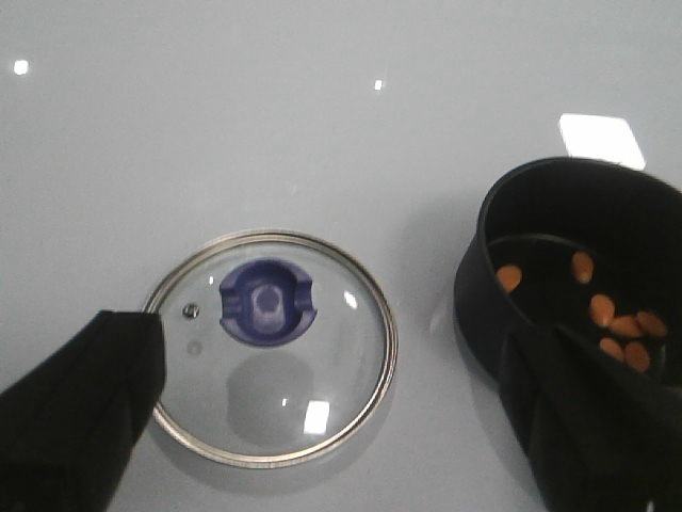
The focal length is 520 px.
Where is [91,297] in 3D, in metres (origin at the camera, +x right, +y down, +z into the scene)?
(-0.172, 0.044, 0.361)

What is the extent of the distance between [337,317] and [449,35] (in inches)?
15.13

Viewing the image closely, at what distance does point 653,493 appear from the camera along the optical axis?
6.1 centimetres

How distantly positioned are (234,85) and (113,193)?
0.163 m

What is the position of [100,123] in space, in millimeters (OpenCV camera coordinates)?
(-210, -95, 459)

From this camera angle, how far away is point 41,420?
0.074 meters

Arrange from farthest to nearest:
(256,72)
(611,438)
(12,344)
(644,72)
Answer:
(644,72)
(256,72)
(12,344)
(611,438)

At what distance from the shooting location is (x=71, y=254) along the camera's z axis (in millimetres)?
379

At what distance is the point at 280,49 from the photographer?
0.548 meters

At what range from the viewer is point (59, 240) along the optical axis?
38.5 centimetres

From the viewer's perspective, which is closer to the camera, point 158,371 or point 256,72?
point 158,371

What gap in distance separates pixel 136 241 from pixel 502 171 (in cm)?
31.2

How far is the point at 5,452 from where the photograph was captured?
68mm

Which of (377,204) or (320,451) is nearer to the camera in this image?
(320,451)

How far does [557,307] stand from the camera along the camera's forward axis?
37.9 centimetres

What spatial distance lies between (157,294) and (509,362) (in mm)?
309

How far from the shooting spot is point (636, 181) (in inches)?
14.14

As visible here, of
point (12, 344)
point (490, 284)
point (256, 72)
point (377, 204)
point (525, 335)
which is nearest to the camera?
point (525, 335)

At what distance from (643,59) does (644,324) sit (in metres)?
0.374

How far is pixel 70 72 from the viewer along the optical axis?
1.623 ft

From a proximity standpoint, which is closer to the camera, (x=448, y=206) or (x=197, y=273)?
(x=197, y=273)

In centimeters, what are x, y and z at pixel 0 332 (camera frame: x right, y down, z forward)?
(-22.1, 6.5, 34.1)

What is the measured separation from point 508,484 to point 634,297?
17.0 cm
